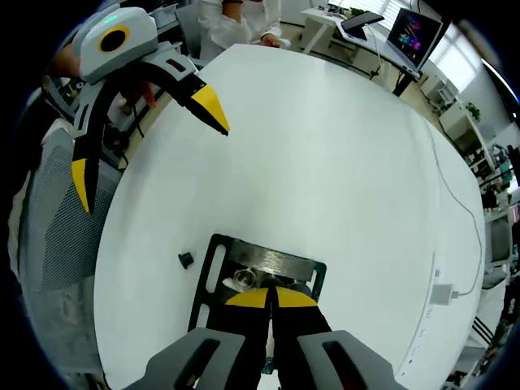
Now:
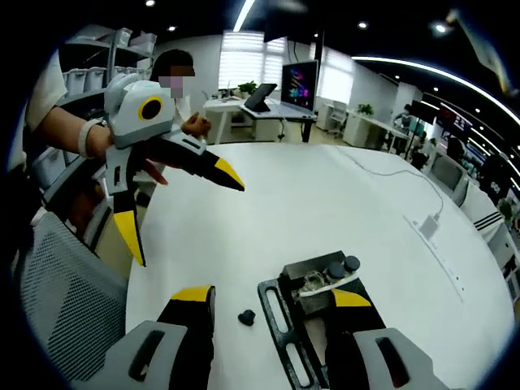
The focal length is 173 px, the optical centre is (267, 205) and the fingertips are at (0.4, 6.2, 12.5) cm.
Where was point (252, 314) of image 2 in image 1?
[190, 261]
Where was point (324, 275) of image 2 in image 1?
[254, 276]
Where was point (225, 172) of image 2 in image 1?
[204, 108]
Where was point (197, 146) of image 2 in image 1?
[182, 68]
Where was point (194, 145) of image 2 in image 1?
[179, 66]
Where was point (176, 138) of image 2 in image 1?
[160, 59]
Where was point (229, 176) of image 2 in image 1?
[209, 114]
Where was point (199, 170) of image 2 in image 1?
[179, 98]
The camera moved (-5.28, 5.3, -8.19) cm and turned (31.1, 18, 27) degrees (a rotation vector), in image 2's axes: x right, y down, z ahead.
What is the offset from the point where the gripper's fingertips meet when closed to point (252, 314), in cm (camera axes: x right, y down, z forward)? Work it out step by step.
Same point in image 1: (190, 261)
Lens distortion: large, but it mostly cancels out here
Without the rotation = (190, 261) rotated by (-31.1, -18, -27) degrees = (137, 537)
Shift in y = 537 - 314 = 223 px
Pixels from centre = 537 - 205 = 332 px
Depth = (focal length · move down - pixels from centre · move ahead) / shift = (173 · 5.3 - 332 · (-8.19)) / 223 = (916.9 - (-2719.08)) / 223 = 3635.98 / 223 = 16.3 cm
Right of the camera ≈ -1.6 cm
Down from the camera ≈ 12.0 cm
Offset = (right, down, depth) - fingertips = (-1.6, 12.0, 16.3) - (0.4, 6.2, 12.5) = (-2.0, 5.8, 3.8) cm
Would closing now pinch that exact spot? no
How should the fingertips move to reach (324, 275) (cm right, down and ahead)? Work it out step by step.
Same point in image 1: (254, 276)
Lens distortion: small
Without the rotation = (254, 276) rotated by (-31.1, -18, -27) degrees = (262, 458)
Shift in y = 458 - 275 = 183 px
Pixels from centre = 458 - 205 = 253 px
Depth = (focal length · move down - pixels from centre · move ahead) / shift = (173 · 5.3 - 253 · (-8.19)) / 183 = (916.9 - (-2072.07)) / 183 = 2988.97 / 183 = 16.3 cm
Right of the camera ≈ 6.0 cm
Down from the camera ≈ 7.2 cm
Offset = (right, down, depth) - fingertips = (6.0, 7.2, 16.3) - (0.4, 6.2, 12.5) = (5.6, 1.0, 3.8) cm
Would closing now pinch that exact spot? no
